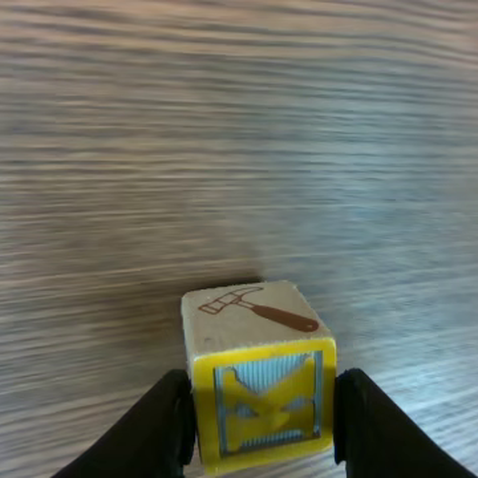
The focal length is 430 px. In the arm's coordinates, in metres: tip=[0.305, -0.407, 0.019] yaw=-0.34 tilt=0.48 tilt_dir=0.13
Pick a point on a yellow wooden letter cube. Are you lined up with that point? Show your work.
Yellow wooden letter cube: pixel (260, 345)
Where the gripper would land: (265, 393)
Error right in the image ≈ -0.003 m
Error up in the image ≈ 0.016 m
Image right, in the arm's axes = (cos(yaw), sin(yaw)) = (cos(-0.34), sin(-0.34)) = (0.943, -0.333)
Image up, in the arm's axes = (-sin(yaw), cos(yaw)) = (0.333, 0.943)
Move = error right · image right + error up · image up = -0.003 · (0.943, -0.333) + 0.016 · (0.333, 0.943) = (0.002, 0.016) m
Target = tip + move = (0.305, -0.407) + (0.002, 0.016) = (0.307, -0.391) m
Length of the move = √(0.002² + 0.016²) = 0.016 m
Lined up (within 0.02 m)? 0.016 < 0.02, so yes
